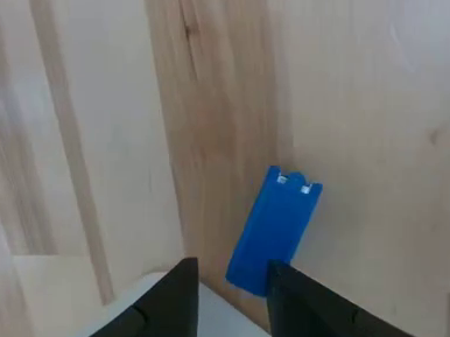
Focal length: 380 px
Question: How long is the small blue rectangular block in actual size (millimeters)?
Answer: 38 mm

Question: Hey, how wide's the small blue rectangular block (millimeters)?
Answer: 16 mm

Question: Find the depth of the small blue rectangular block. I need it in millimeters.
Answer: 108 mm

